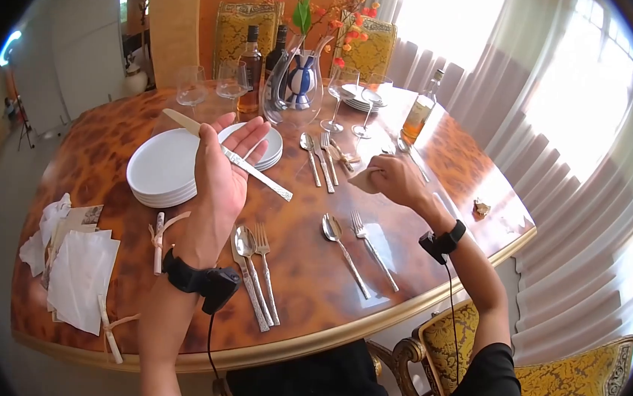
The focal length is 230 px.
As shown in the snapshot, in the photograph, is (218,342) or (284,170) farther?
(284,170)

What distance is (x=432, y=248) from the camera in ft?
1.281

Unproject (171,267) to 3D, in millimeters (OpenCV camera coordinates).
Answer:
(-169, 78, 220)

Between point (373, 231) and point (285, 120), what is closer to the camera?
point (373, 231)

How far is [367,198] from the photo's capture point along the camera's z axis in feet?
1.860

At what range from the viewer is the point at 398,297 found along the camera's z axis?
16.39 inches

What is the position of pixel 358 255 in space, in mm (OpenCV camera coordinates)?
(85, 117, 457)

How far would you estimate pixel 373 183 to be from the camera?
0.421 meters

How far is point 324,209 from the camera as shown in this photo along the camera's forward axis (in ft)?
1.707

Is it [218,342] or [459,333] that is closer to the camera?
[218,342]

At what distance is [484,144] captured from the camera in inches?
82.63

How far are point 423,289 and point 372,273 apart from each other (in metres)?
0.132

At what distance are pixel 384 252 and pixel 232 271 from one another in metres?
0.328

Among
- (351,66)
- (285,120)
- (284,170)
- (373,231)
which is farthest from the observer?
(351,66)

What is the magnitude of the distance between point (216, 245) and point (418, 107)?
0.786 meters

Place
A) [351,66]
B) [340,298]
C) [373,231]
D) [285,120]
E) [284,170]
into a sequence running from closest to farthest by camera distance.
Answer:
[340,298] → [373,231] → [284,170] → [285,120] → [351,66]

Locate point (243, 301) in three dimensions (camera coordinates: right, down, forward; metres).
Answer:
(-0.126, 0.177, 0.354)

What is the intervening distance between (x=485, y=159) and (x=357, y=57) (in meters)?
1.093

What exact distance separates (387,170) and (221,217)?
284 mm

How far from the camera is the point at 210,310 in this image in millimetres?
249

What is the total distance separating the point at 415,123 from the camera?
77.7 cm

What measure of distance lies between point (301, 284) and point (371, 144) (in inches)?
20.00

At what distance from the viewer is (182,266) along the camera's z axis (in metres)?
0.224
